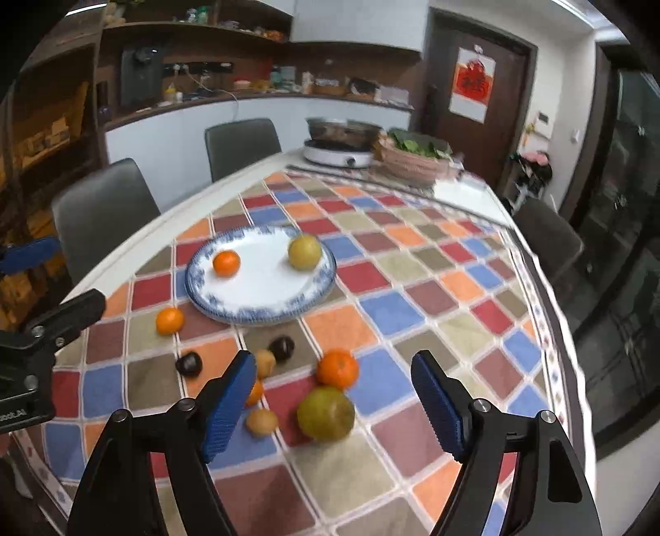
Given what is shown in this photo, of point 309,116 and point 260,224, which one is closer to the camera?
point 260,224

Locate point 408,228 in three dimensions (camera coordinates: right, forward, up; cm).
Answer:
(15.3, 50.1, 11.4)

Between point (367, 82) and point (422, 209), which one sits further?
point (367, 82)

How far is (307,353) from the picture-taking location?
0.266 meters

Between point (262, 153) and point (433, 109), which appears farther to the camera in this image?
point (433, 109)

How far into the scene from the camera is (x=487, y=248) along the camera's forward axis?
0.493 metres

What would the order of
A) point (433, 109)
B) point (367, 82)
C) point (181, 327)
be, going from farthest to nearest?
point (433, 109) → point (367, 82) → point (181, 327)

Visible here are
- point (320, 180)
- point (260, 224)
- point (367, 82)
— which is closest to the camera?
point (260, 224)

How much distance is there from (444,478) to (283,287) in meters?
0.295

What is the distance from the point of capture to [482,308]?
1.140 ft

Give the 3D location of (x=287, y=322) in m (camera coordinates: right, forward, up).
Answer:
(-0.055, 0.294, -0.045)

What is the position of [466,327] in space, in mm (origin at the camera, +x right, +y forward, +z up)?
(184, 316, -60)

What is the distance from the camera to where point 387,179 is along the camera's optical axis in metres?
0.738

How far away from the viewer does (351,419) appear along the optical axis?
0.186 metres

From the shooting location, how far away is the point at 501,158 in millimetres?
1750

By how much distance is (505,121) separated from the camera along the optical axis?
1.525 m

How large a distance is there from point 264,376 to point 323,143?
0.765 metres

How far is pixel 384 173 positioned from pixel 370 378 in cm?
70.2

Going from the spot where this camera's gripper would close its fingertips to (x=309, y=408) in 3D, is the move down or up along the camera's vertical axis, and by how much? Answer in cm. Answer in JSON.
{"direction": "down", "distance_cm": 6.2}

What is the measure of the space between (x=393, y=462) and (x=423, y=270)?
0.982 ft

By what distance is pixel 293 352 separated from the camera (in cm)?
26.4

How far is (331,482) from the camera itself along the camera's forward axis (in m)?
0.167

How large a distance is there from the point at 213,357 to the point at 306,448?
0.137 metres

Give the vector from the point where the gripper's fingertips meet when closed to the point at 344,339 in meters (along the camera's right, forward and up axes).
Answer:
(0.011, 0.156, -0.026)

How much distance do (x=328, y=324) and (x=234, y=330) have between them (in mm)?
112

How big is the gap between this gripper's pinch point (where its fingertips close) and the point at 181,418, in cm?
8.4

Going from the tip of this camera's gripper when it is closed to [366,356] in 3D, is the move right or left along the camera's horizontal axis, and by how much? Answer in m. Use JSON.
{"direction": "right", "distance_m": 0.035}
